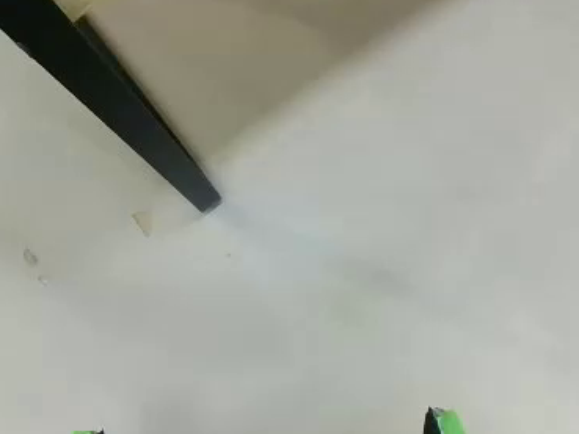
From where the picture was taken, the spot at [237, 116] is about 265 mm away.
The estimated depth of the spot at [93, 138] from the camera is 267 mm.
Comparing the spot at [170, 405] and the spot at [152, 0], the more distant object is the spot at [152, 0].
